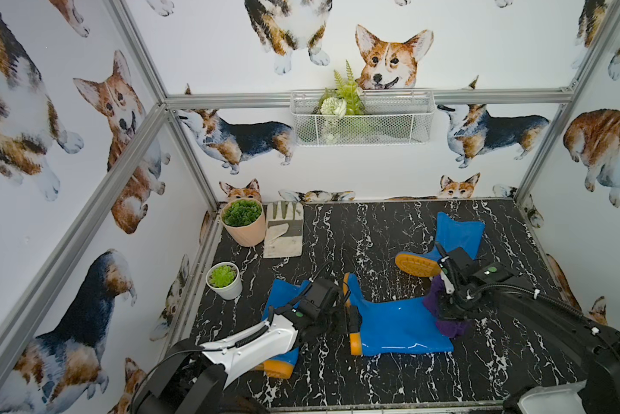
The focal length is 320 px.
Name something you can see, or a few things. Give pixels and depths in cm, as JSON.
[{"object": "green moss in white pot", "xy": [221, 277], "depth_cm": 91.0}, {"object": "pink ribbed plant pot", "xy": [243, 219], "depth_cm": 104.3}, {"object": "small white plant pot", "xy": [223, 278], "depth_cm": 91.5}, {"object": "green plant in pink pot", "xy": [240, 213], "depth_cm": 104.2}, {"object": "fern with white flower", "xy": [341, 108], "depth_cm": 82.9}]
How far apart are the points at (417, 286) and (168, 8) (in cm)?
99.0
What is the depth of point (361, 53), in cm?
87.5
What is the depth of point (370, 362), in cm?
86.0
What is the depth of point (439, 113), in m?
1.01
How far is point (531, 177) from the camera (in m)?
1.17
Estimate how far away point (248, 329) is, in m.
0.55
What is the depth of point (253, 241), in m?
1.08
